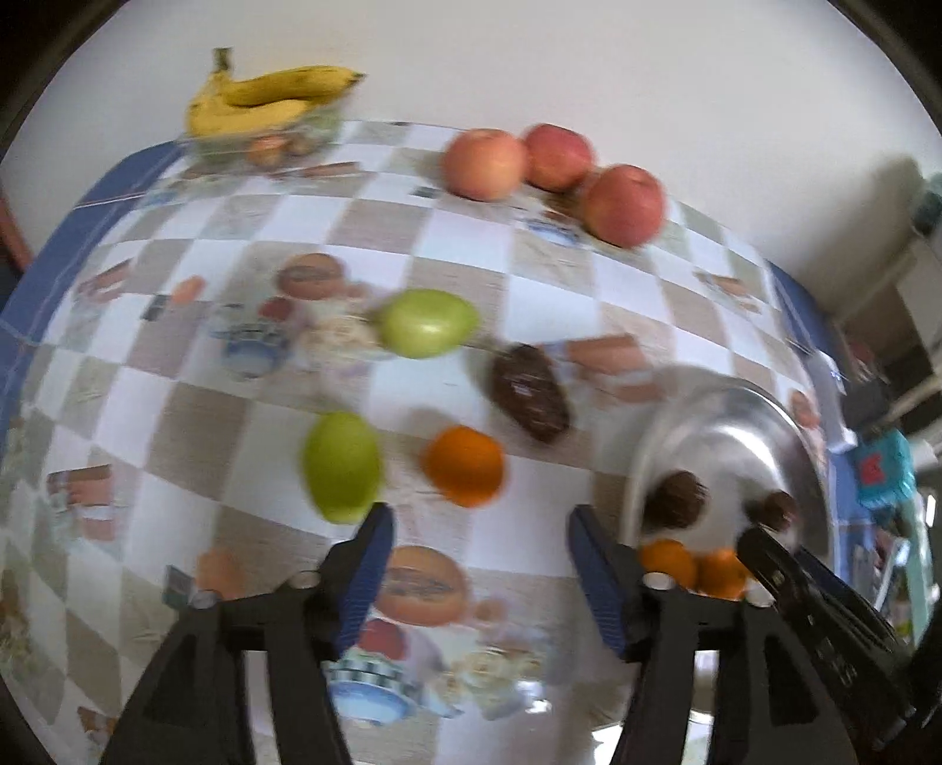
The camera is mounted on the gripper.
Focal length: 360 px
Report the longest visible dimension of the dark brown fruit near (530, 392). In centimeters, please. 5.4 cm
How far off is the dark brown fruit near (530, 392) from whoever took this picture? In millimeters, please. 179 mm
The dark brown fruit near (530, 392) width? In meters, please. 0.033 m
